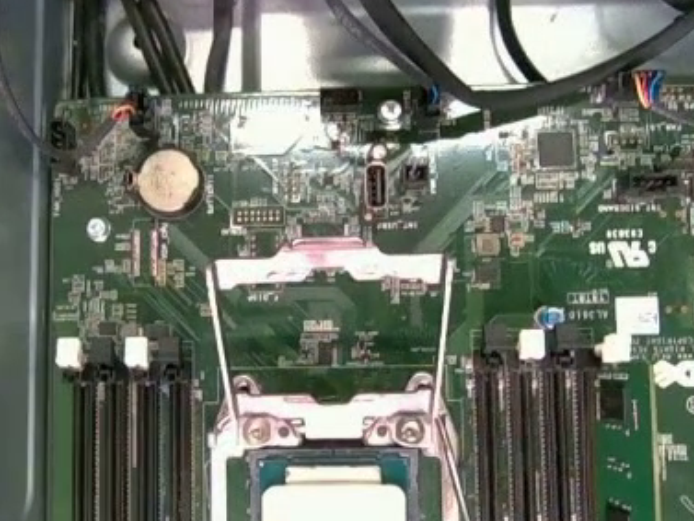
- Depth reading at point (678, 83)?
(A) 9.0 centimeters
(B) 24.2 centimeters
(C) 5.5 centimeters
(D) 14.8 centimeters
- B
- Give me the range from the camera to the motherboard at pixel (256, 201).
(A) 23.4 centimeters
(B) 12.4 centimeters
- A
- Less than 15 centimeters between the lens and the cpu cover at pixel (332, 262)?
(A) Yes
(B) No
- B
